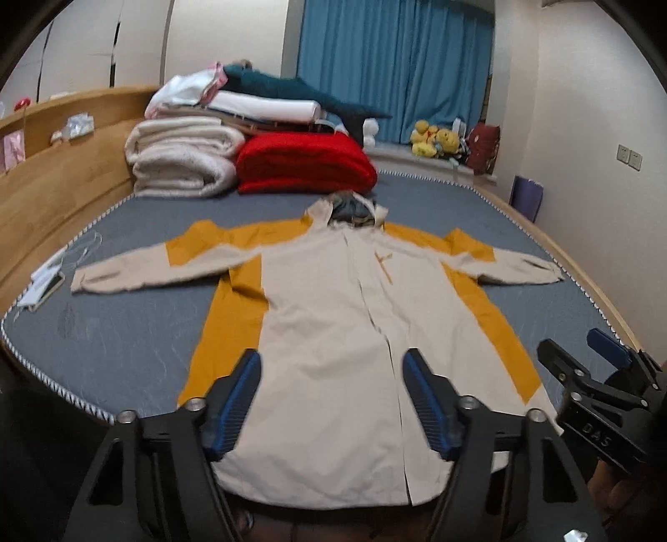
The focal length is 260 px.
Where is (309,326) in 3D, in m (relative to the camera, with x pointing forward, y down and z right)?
(0.417, 0.076, -0.038)

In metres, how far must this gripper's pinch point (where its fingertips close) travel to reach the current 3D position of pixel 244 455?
0.231

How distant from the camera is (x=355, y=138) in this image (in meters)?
1.054

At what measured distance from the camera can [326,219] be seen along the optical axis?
0.706m

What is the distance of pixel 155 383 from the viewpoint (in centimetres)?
29.8

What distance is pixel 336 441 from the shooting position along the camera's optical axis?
0.270 meters

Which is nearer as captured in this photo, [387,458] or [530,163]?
[387,458]

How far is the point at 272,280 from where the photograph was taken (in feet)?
1.635

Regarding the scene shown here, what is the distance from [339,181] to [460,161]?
1044 millimetres

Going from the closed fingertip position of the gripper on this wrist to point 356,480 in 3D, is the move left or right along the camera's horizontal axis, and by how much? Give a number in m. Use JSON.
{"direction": "right", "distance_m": 0.028}

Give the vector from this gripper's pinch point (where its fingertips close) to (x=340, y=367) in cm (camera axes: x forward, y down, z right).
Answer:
(22.9, 9.3, 1.2)

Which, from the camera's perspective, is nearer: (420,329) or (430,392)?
(430,392)

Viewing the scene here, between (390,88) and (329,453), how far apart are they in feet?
7.656

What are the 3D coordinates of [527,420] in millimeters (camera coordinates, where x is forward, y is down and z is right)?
(58, 47, 66)

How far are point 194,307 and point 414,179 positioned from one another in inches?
54.80

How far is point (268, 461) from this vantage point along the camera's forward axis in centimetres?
24.0

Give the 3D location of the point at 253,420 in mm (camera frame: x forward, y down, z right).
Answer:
(280, 177, -101)

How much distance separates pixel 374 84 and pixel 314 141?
1.424 m

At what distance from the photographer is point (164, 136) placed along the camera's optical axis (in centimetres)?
81.8

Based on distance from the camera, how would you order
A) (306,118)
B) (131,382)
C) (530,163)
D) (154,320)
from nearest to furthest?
(131,382) < (154,320) < (306,118) < (530,163)

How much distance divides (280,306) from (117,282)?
0.435 m

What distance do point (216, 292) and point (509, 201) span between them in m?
1.711

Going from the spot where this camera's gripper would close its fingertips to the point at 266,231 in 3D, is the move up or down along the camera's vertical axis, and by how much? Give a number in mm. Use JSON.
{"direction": "up", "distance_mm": 172}

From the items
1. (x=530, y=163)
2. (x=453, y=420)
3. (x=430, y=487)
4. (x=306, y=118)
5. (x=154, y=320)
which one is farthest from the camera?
(x=530, y=163)

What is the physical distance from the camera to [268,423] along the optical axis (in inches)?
10.99

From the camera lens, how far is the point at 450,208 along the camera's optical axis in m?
1.059

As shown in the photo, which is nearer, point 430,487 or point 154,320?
point 430,487
